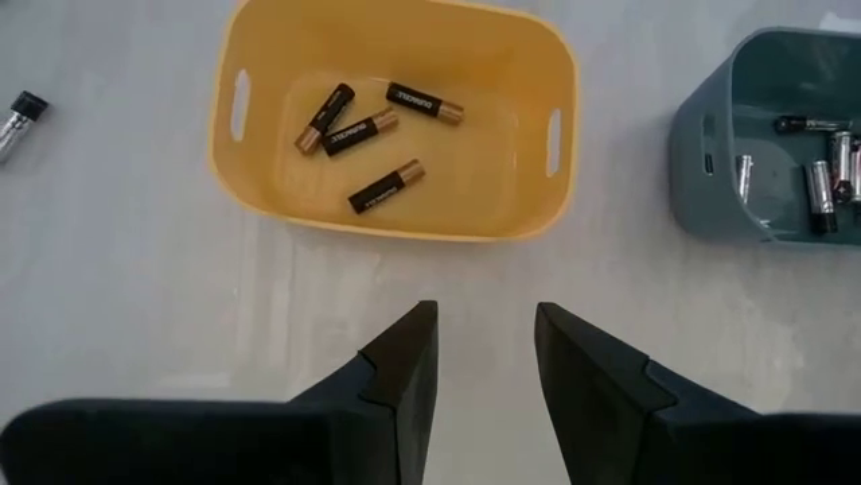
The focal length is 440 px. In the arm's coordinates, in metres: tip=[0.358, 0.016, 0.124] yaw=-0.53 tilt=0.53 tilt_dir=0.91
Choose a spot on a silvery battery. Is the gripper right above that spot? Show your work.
Silvery battery: at (838, 155)
Going straight down, the gripper lands at: (436, 324)
Gap right in the image: about 0.244 m
Gap up in the image: about 0.098 m
Image right, in the arm's axes = (cos(yaw), sin(yaw)) = (cos(-0.53), sin(-0.53)) = (0.863, -0.506)
Image up, in the arm's axes = (-sin(yaw), cos(yaw)) = (0.506, 0.863)
Move = gap right * image right + gap up * image up = 0.244 * (0.863, -0.506) + 0.098 * (0.506, 0.863) = (0.260, -0.039) m
New position = tip + move = (0.358, 0.016) + (0.260, -0.039) = (0.618, -0.023) m
Distance to move = sqrt(0.260^2 + (-0.039)^2) = 0.263 m
Lined up (within 0.02 m)? 0.263 >= 0.02, so no
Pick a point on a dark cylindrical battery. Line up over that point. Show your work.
Dark cylindrical battery: at (408, 174)
Going straight down, the gripper lands at: (436, 324)
Gap right in the image: about -0.015 m
Gap up in the image: about 0.078 m
Image right, in the arm's axes = (cos(yaw), sin(yaw)) = (cos(-0.53), sin(-0.53)) = (0.863, -0.506)
Image up, in the arm's axes = (-sin(yaw), cos(yaw)) = (0.506, 0.863)
Move = gap right * image right + gap up * image up = -0.015 * (0.863, -0.506) + 0.078 * (0.506, 0.863) = (0.027, 0.075) m
New position = tip + move = (0.358, 0.016) + (0.027, 0.075) = (0.385, 0.091) m
Distance to move = sqrt(0.027^2 + 0.075^2) = 0.080 m
Lined up before moving (within 0.02 m)? 0.080 >= 0.02, so no
